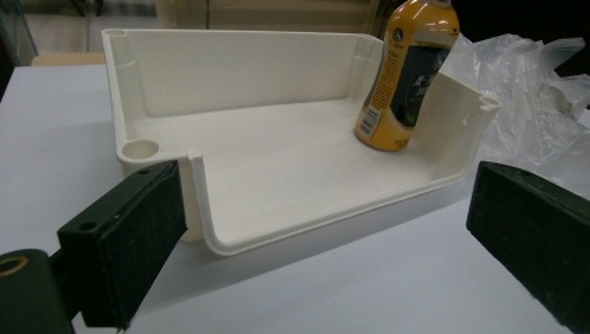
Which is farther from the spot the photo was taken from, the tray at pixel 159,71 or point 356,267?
The tray at pixel 159,71 sits farther back.

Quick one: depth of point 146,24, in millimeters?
2651 mm.

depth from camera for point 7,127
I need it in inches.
10.7 in or so.

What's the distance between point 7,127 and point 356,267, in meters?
They're about 0.328 m apart.

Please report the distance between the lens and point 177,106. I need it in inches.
The depth is 12.2 in.

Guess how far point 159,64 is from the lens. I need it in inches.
Around 11.2 in.

